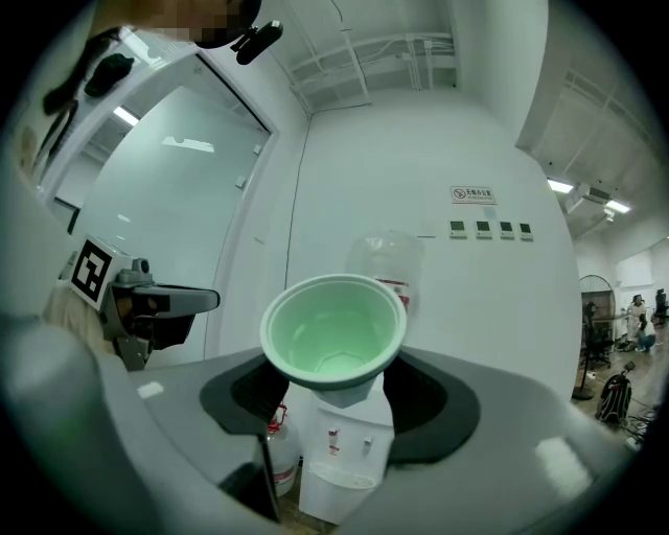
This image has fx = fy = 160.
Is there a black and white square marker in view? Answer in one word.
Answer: Yes
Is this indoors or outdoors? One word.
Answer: Indoors
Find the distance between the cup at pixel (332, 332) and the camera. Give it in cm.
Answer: about 11.0 cm
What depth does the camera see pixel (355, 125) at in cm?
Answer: about 114.1 cm
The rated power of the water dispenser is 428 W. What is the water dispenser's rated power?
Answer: 428 W
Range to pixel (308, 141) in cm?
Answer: about 128.4 cm
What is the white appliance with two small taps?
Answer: It is a water dispenser.
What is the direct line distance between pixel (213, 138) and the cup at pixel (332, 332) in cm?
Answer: about 133.1 cm
